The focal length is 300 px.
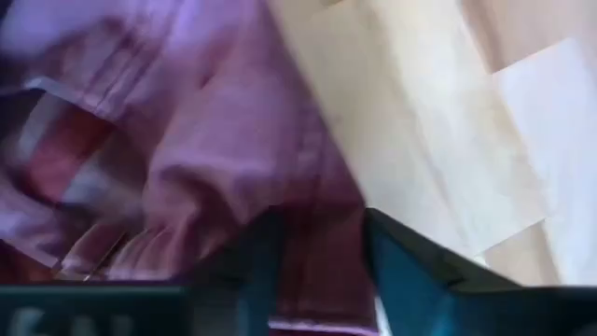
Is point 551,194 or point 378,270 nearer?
point 378,270

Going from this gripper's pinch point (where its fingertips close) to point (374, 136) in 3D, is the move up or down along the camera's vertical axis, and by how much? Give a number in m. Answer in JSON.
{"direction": "up", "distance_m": 0.034}

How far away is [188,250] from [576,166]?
0.564ft

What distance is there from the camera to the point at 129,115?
11.6cm

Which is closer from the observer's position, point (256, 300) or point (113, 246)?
point (256, 300)

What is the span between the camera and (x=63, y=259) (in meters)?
0.11

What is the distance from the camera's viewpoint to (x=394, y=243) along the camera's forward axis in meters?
0.08

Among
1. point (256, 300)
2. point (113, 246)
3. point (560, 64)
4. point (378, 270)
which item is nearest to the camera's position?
point (256, 300)

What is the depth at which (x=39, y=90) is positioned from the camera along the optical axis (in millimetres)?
112

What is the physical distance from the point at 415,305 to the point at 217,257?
4.7 cm

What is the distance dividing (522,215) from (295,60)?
122mm

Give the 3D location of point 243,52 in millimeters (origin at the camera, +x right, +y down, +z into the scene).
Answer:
(-23, -47, 120)

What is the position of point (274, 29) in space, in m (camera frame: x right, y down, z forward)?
(-0.011, -0.058, 0.123)

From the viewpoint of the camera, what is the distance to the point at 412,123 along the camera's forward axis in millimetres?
130

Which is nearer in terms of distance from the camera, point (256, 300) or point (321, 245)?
point (256, 300)

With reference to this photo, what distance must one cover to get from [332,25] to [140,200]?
0.345 feet

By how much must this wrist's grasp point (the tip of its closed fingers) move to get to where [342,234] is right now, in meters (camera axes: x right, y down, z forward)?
(0.007, 0.006, 0.012)

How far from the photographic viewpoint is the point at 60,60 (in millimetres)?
113

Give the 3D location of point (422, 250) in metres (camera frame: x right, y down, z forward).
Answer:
(0.029, 0.019, 0.073)

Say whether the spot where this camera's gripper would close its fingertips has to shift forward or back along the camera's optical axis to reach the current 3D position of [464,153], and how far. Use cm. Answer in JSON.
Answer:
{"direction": "forward", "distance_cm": 2.2}

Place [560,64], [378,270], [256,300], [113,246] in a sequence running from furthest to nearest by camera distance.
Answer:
[560,64] > [113,246] > [378,270] > [256,300]

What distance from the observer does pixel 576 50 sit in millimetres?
135

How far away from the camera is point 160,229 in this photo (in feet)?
0.38

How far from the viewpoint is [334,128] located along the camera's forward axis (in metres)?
0.13

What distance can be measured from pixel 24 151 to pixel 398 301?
0.454 feet

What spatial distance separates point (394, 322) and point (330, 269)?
0.04m

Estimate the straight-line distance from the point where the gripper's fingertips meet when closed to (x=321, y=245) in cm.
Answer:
1.5
